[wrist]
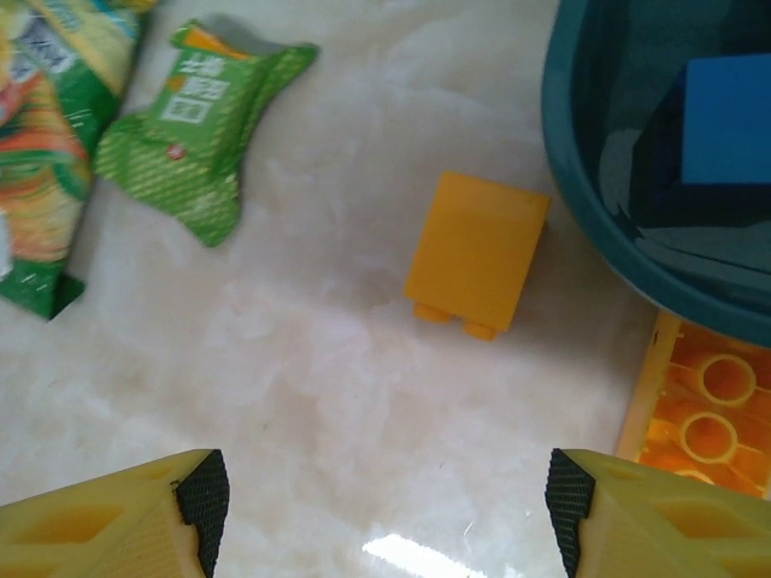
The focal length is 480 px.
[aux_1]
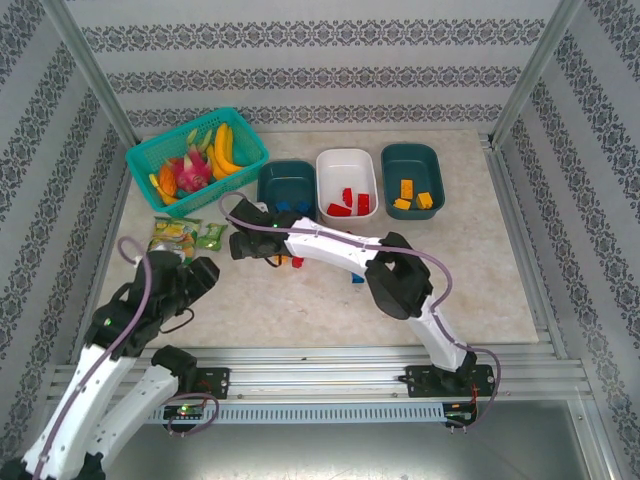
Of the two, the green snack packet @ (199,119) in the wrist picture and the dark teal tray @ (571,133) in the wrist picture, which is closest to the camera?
dark teal tray

